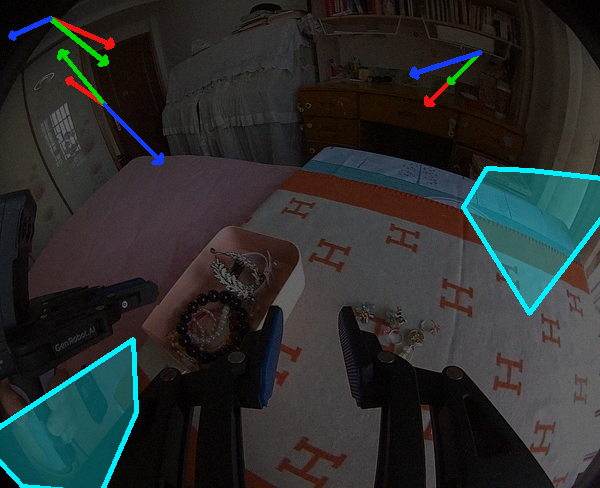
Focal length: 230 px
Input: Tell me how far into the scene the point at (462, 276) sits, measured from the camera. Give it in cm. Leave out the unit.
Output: 25.2
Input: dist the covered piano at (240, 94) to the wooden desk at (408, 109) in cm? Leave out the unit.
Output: 99.0
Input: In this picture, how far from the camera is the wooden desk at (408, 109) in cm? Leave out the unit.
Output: 83.3
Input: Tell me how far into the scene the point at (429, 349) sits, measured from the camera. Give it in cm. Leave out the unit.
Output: 20.2
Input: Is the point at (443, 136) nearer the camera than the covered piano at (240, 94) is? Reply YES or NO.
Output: YES
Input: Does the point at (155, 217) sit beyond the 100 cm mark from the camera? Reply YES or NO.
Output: NO
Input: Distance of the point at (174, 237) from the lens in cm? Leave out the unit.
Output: 57.8
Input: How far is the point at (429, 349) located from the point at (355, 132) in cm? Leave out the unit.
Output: 116.5
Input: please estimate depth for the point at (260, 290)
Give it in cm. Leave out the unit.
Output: 25.8
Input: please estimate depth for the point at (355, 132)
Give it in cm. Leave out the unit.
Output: 107.5
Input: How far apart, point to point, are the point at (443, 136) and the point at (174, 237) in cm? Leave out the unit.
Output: 115.6
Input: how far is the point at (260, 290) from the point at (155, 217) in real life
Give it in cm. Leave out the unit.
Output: 67.2
